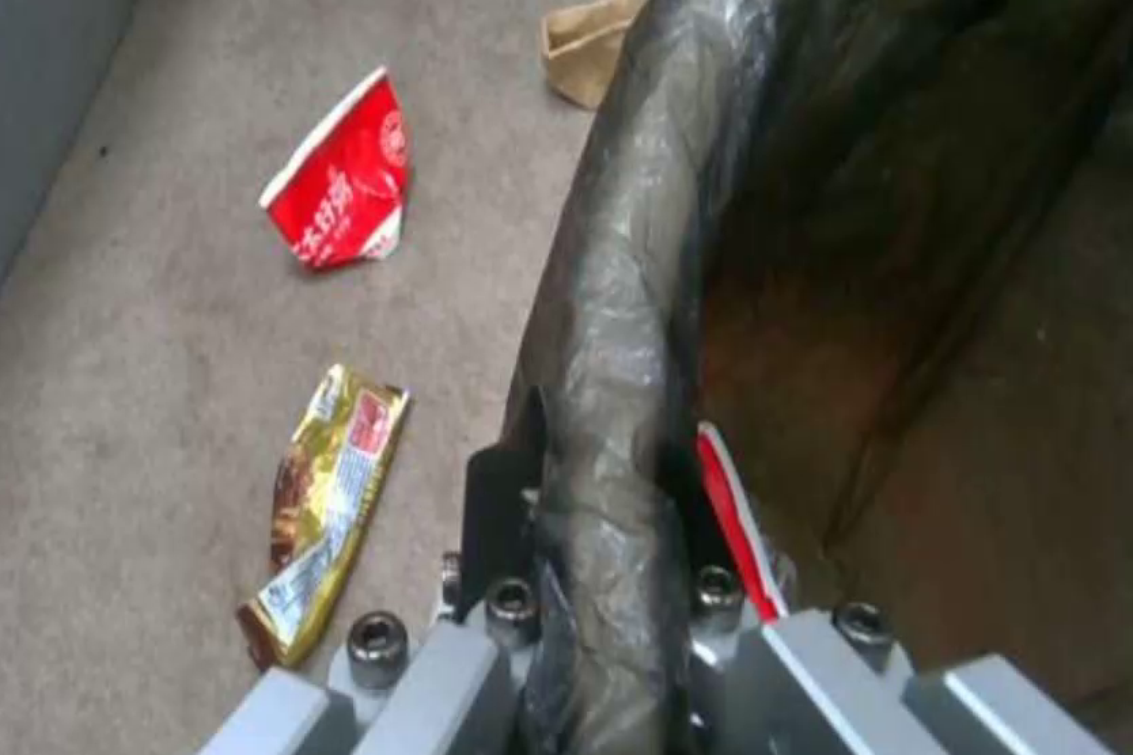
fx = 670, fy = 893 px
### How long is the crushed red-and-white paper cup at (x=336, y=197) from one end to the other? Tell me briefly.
around 14.5 centimeters

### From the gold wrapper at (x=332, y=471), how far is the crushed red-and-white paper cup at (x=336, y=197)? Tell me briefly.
Best guess: 21.9 centimeters.

